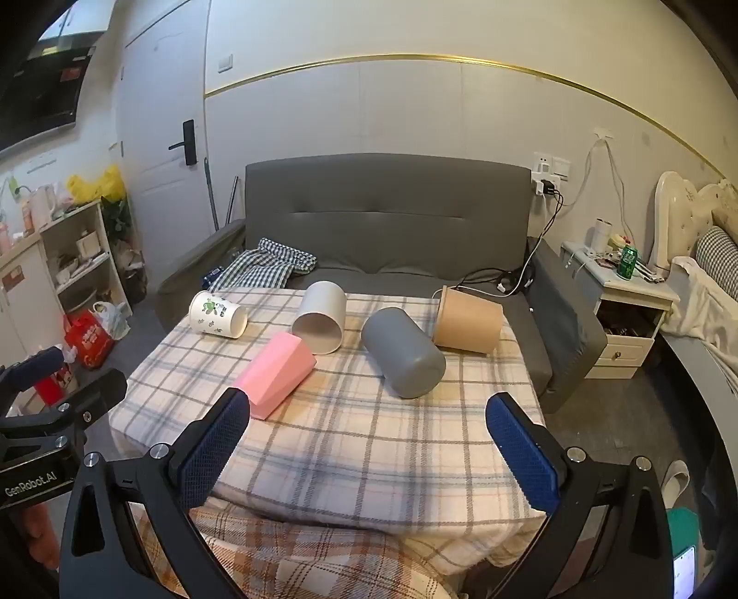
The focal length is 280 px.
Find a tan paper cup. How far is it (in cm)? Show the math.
Position in the image: (467, 321)
Edge pixels: (463, 349), (475, 295)
Size in pixels = √((475 − 463)² + (349 − 295)²) = 55 px
Real size ≈ 7.5 cm
Distance = focal length × real size ÷ size in pixels = 280 × 7.5 ÷ 55 = 38.2 cm
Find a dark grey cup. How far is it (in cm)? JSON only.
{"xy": [403, 352], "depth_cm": 30.5}
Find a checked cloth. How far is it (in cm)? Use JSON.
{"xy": [349, 454], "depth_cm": 26.0}
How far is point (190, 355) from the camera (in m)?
0.382
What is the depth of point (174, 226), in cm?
139.6
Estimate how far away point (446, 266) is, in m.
1.021
